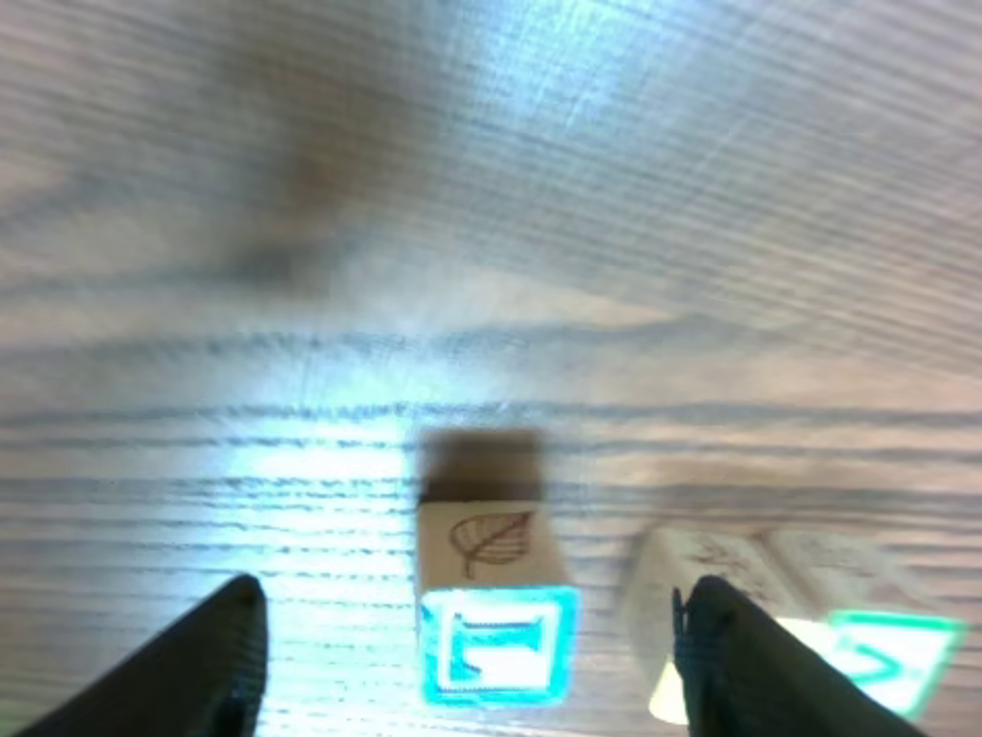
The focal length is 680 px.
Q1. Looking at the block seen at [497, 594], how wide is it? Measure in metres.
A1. 0.031

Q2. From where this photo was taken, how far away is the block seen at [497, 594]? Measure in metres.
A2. 0.128

